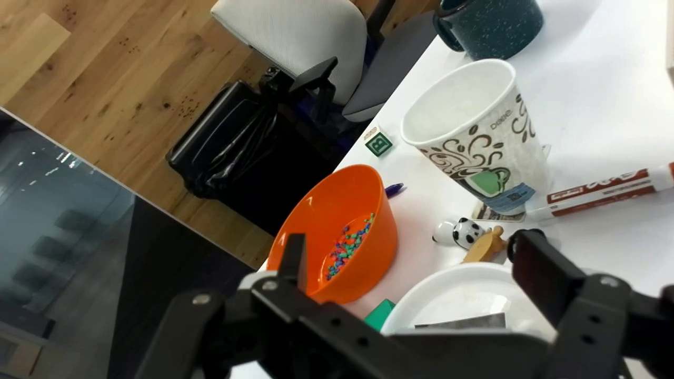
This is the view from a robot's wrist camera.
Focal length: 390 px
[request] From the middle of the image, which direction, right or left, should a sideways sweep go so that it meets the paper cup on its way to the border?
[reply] Right.
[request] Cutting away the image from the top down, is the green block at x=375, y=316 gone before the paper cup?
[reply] No.
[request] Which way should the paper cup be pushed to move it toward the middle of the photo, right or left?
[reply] Left.
